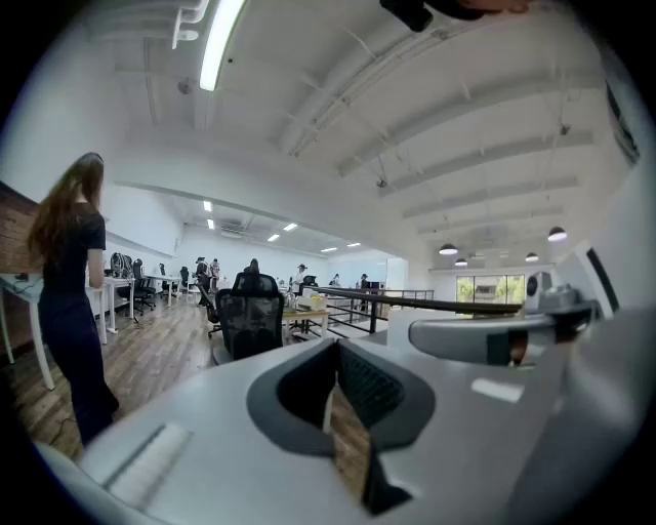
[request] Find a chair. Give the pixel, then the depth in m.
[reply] (249, 319), 0.99 m
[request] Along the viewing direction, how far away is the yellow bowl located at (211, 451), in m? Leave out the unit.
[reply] Not in this picture.
